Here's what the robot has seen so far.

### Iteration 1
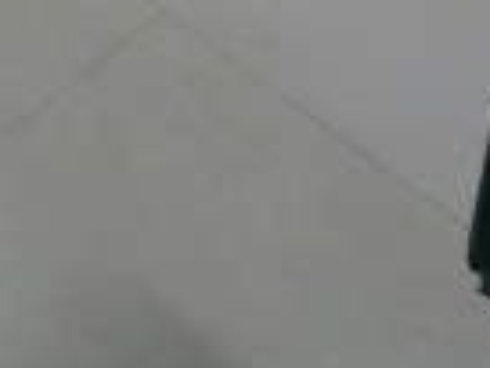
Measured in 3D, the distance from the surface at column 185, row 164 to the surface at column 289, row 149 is 2.3 centimeters.

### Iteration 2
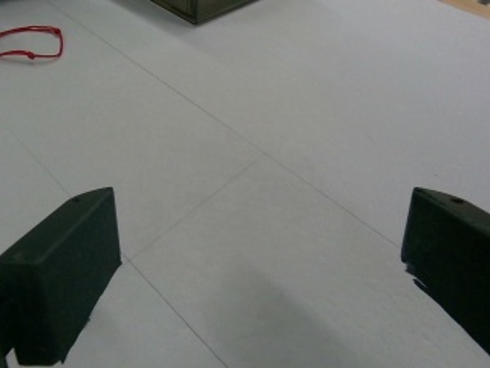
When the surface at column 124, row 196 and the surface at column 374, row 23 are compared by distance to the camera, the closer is the surface at column 124, row 196.
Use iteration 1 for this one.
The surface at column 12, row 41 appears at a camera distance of 16.7 centimeters.
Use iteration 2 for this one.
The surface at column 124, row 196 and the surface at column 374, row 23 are 26.7 centimeters apart.

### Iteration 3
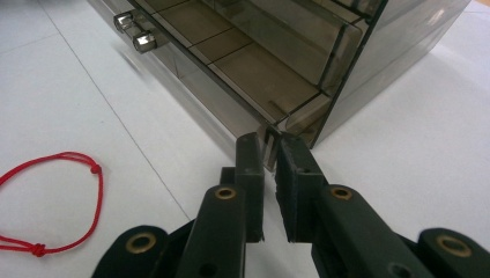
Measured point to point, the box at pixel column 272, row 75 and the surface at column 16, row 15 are 19.5 centimeters apart.
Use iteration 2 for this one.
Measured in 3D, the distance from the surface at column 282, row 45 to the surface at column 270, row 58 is 2.3 centimeters.
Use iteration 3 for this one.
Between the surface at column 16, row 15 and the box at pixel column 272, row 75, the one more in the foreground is the box at pixel column 272, row 75.
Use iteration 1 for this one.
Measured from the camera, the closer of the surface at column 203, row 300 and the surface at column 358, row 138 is the surface at column 203, row 300.
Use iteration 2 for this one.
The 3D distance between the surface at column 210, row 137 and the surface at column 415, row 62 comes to 18.5 centimeters.
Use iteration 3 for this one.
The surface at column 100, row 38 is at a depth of 17.5 centimeters.
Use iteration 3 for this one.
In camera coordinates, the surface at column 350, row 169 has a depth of 12.6 centimeters.
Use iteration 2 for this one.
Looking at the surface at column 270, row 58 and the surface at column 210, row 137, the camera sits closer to the surface at column 210, row 137.
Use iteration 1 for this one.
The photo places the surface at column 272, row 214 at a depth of 16.3 centimeters.
